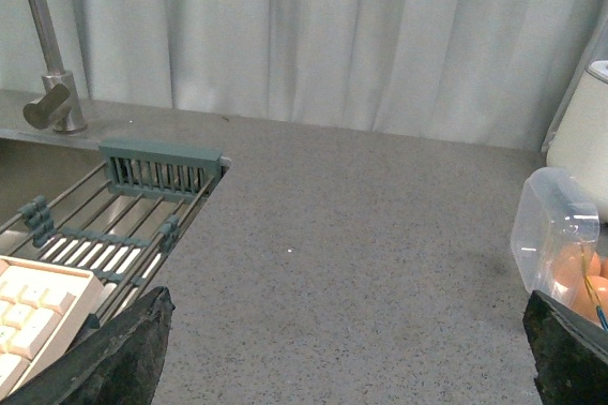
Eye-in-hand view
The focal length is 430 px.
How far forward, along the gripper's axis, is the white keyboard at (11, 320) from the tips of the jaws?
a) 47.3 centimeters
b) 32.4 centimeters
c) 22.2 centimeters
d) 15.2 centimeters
d)

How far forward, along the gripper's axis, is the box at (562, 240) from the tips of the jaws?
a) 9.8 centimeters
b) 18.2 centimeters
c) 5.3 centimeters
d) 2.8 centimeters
b)

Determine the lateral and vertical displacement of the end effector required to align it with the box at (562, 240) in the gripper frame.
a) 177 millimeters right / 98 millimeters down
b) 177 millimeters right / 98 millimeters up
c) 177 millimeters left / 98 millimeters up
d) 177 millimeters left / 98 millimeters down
a)

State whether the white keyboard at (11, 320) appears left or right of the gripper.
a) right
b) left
b)

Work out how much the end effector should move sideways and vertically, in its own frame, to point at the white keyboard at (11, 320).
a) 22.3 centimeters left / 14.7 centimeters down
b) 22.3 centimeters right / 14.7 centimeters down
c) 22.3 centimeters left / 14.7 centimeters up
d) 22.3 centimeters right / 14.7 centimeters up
a)

